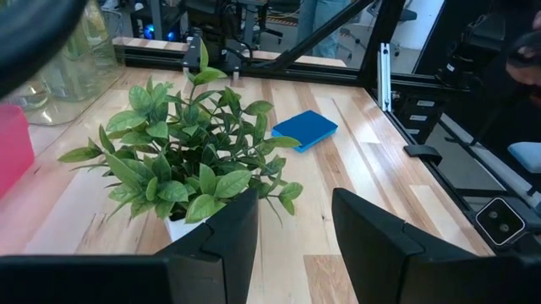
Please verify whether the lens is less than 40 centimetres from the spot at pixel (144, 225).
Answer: Yes
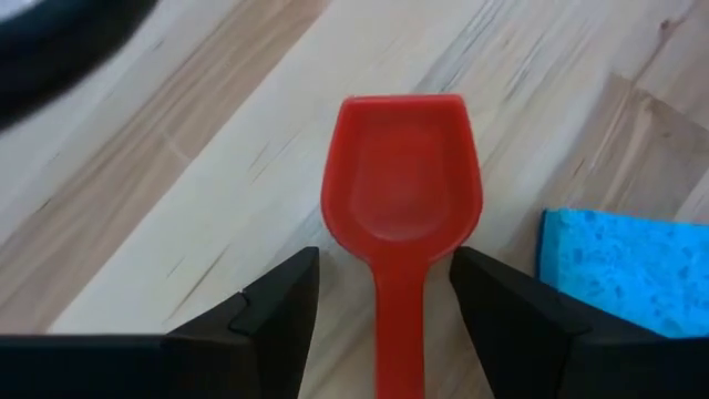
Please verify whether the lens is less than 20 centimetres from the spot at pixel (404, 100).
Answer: Yes
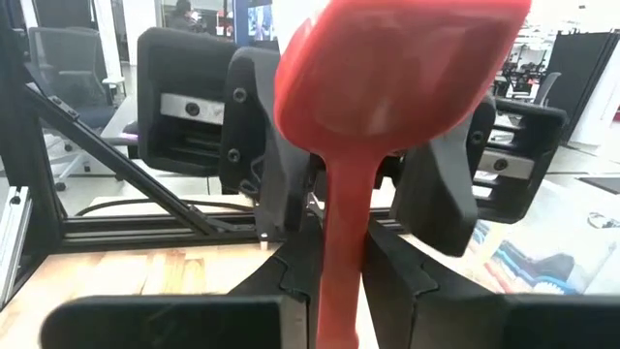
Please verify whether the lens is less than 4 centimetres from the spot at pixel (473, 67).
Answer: No
